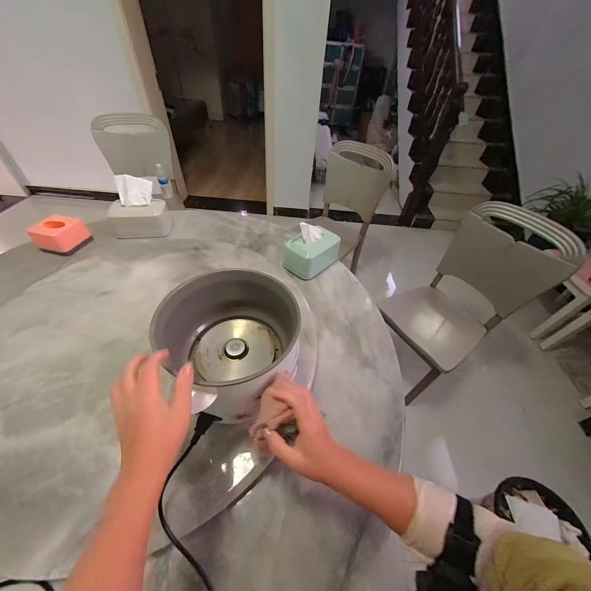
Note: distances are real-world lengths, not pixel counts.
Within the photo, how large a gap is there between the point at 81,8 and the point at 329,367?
2.589m

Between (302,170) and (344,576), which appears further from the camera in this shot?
(302,170)

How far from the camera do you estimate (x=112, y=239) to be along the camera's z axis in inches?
32.46

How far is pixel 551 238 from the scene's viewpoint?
0.908 metres

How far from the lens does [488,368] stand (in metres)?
1.351

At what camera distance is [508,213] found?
1023 millimetres

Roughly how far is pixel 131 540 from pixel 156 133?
1.900m

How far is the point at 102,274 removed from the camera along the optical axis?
69.4 cm

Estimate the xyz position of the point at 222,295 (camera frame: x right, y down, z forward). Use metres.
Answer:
(-0.138, 0.000, 0.470)

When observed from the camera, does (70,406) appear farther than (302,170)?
No

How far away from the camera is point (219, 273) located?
0.456 m

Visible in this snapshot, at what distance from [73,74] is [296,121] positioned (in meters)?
1.608

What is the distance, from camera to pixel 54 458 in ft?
1.338

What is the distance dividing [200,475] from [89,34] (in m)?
2.631

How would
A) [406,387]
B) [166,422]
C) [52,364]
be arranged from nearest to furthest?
[166,422]
[52,364]
[406,387]

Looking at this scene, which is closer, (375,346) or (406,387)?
(375,346)

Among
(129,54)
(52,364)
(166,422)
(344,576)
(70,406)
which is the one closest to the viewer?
(166,422)

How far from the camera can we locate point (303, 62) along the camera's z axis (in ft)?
5.184

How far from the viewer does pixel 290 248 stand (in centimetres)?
76.1

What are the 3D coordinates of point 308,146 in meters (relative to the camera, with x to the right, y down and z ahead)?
(0.104, -1.163, 1.949)

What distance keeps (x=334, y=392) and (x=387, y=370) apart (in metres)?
0.150

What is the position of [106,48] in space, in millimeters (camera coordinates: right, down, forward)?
(-1267, -1659, 1673)

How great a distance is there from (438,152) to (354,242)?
1228mm
